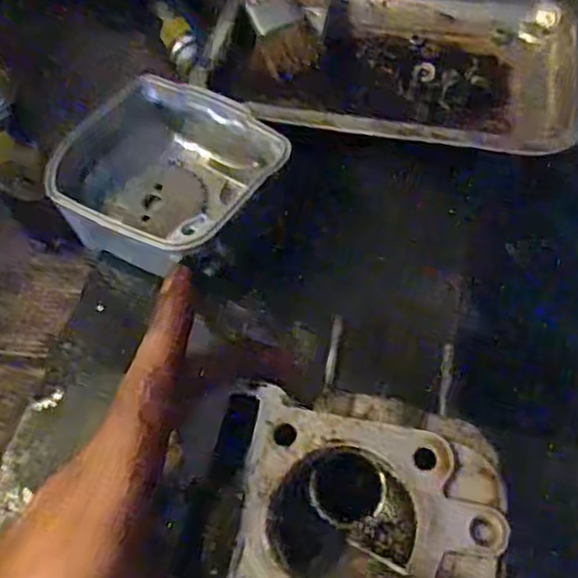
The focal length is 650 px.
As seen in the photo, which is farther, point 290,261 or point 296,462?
point 290,261

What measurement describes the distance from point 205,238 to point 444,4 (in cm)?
29.2

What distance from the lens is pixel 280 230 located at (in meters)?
0.358

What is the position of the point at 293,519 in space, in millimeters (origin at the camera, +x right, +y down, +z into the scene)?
(2, 78, 224)

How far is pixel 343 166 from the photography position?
367 mm

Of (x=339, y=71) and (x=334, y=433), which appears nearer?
(x=334, y=433)

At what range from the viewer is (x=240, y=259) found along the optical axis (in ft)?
1.148

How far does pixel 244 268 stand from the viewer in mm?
351

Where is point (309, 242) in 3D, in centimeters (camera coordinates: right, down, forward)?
(1.1, -2.6, 36.3)

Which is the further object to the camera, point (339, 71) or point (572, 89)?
point (339, 71)

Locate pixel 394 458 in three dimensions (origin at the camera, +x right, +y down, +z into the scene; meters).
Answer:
(0.037, 0.059, 0.228)

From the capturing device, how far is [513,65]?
18.05 inches

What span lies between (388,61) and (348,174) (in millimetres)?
143

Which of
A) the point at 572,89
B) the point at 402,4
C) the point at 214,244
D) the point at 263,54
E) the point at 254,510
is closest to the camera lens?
the point at 254,510

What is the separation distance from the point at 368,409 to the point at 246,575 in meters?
0.076

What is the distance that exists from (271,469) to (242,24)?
335 mm

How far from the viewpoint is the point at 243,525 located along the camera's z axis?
221mm

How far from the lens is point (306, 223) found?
1.190ft

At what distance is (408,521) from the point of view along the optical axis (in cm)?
21.9

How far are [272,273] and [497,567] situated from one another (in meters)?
0.192

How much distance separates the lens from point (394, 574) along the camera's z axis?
0.197 meters

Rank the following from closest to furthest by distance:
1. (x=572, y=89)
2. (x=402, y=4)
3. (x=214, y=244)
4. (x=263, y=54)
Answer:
(x=214, y=244) < (x=572, y=89) < (x=263, y=54) < (x=402, y=4)
